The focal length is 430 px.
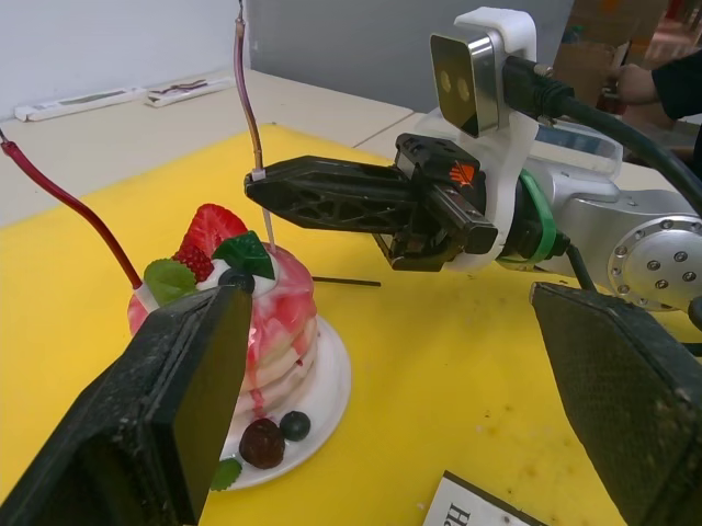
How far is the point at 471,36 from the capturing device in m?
0.163

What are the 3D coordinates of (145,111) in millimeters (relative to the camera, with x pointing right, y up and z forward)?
(-287, 213, 608)

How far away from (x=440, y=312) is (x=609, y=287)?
0.333 ft

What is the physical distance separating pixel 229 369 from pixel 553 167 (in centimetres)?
20.6

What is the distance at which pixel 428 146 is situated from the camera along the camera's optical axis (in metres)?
0.195

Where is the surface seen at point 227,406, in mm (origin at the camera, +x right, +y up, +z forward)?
(-23, -27, 83)

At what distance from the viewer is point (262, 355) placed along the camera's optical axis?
0.175m

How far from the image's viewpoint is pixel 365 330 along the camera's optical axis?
0.274 m

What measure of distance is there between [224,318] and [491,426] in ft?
0.620

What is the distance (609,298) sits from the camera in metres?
0.083

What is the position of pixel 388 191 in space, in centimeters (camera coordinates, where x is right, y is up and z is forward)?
(1.8, 3.1, 19.2)

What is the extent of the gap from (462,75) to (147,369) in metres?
0.159

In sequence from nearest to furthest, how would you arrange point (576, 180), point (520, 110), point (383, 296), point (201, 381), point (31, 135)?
point (201, 381), point (520, 110), point (576, 180), point (383, 296), point (31, 135)

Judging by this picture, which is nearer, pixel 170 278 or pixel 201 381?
pixel 201 381

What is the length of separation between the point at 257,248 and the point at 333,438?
0.338ft

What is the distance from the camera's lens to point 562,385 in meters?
0.090

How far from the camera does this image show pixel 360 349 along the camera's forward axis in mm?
263

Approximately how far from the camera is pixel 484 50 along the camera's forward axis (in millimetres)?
160

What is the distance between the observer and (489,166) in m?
0.192

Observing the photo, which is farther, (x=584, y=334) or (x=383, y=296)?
(x=383, y=296)

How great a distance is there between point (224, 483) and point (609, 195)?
0.227 m

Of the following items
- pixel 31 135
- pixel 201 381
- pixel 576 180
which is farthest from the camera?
pixel 31 135

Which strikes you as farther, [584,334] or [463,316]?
[463,316]
